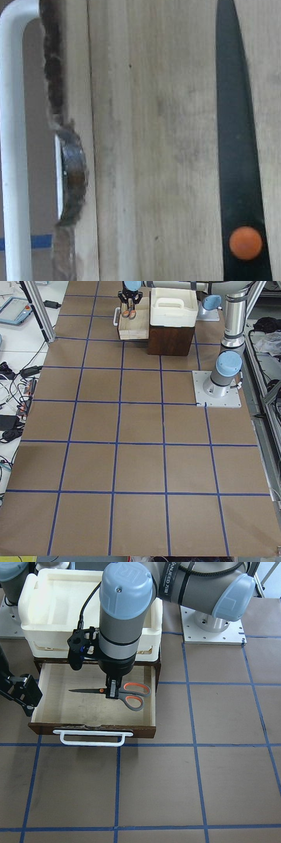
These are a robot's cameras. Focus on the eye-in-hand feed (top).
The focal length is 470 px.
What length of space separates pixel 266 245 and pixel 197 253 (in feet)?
0.39

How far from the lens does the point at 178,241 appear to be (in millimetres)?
258

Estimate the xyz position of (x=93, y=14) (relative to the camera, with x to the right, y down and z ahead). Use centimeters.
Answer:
(-2.2, -5.9, 22.5)

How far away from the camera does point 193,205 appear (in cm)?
25.6

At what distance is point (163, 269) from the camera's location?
260 millimetres

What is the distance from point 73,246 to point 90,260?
1.5 centimetres

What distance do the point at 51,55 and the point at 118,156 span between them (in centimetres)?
6.1

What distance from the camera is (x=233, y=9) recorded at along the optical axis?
0.15 m

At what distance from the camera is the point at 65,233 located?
7.87 inches

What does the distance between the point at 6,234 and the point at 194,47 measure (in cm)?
13.5

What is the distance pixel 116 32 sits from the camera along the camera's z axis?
0.784 feet

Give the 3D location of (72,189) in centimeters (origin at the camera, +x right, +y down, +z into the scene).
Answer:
(-3.0, 2.2, 21.6)

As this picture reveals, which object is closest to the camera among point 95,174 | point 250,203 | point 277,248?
point 250,203

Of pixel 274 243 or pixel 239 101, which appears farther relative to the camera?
pixel 274 243

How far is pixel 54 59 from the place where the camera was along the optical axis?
0.20 m

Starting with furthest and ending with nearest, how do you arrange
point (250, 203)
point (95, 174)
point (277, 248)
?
point (277, 248) > point (95, 174) > point (250, 203)

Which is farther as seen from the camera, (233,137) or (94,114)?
(94,114)

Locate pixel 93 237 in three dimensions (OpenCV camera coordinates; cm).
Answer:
(-2.1, 4.4, 21.6)

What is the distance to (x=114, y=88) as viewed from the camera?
23.2 cm

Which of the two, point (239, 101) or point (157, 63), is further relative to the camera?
point (157, 63)

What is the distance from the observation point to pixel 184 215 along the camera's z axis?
0.843 feet

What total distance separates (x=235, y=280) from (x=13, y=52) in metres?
0.16

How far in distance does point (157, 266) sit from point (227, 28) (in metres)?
0.15
